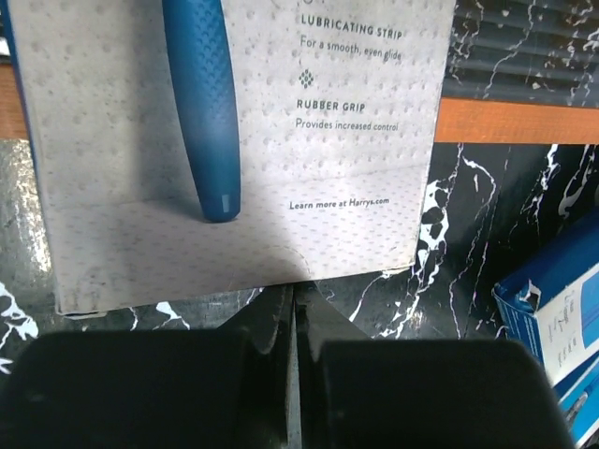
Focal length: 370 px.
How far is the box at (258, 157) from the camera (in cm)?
10.2
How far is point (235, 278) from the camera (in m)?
0.106
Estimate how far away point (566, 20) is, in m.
0.204
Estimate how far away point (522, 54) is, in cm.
19.9
